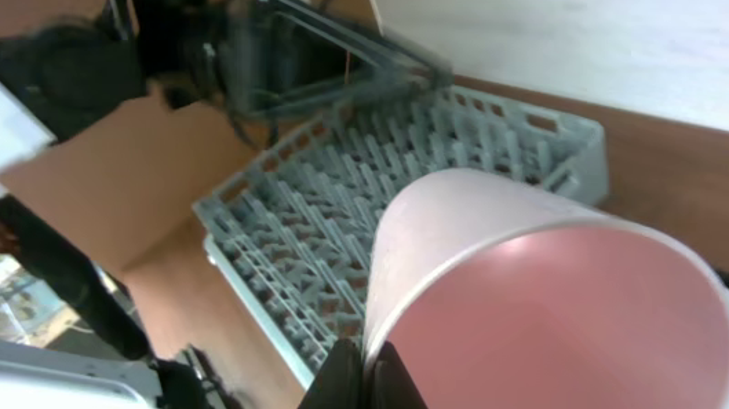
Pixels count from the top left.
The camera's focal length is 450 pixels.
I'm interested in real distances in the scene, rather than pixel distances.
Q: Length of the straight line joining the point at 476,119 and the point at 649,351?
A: Best guess: 68.9 centimeters.
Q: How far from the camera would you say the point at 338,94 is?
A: Roughly 22.0 centimeters.
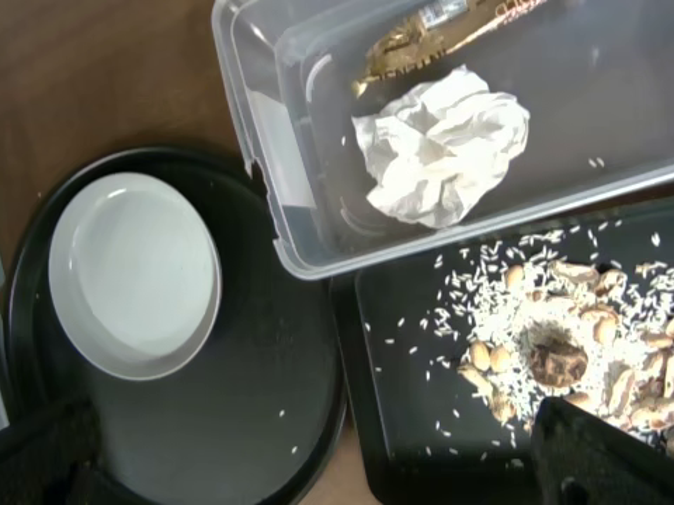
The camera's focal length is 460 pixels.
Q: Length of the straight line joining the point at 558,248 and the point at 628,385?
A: Best guess: 10.1 centimeters.
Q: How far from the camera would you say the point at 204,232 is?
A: Roughly 37.8 centimeters.
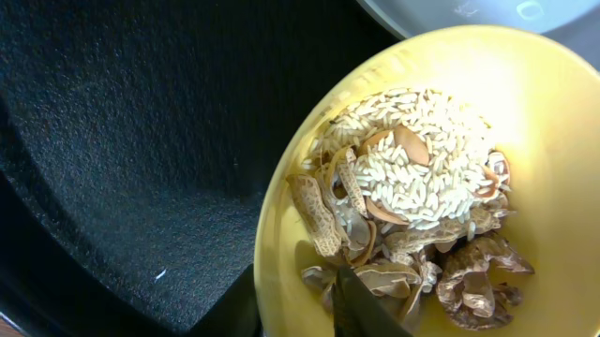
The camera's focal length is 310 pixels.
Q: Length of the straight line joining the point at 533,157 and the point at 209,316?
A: Best guess: 12.9 centimeters.
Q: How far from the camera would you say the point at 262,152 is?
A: Roughly 12.2 centimeters.
